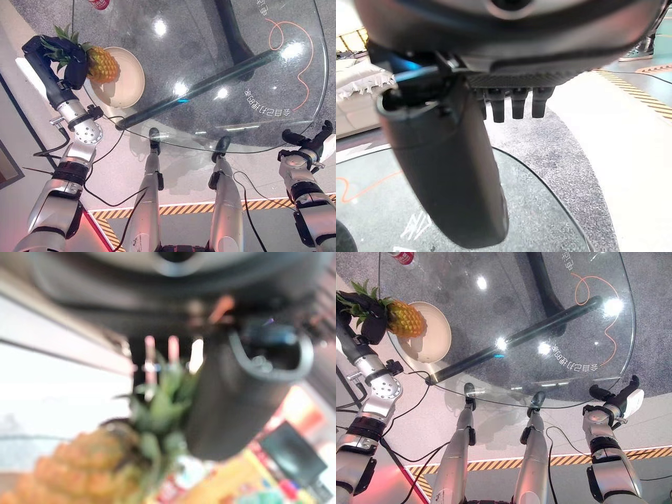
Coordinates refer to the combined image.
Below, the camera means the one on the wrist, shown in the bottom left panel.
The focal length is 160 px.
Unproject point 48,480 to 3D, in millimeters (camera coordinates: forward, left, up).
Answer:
(100, 81, -61)

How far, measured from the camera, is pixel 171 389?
0.328 ft

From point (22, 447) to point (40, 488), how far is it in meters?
0.111

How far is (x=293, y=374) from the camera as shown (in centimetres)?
4.5

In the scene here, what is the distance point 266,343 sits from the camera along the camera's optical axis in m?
0.051

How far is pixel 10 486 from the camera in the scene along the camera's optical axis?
11.2cm

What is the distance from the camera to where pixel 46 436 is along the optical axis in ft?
0.674

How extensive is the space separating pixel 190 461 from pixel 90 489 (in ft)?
0.601

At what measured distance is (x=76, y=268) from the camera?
2.80 inches

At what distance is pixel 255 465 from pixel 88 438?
0.263 meters

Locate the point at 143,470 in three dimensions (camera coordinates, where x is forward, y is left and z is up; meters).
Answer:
(0.107, 0.022, -0.058)

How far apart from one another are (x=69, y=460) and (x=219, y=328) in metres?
0.120

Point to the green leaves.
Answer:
(157, 409)

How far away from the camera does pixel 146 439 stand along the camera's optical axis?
10.8cm

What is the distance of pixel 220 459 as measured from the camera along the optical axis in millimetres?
86

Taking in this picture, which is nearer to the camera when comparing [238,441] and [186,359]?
[238,441]

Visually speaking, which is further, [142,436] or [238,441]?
[142,436]
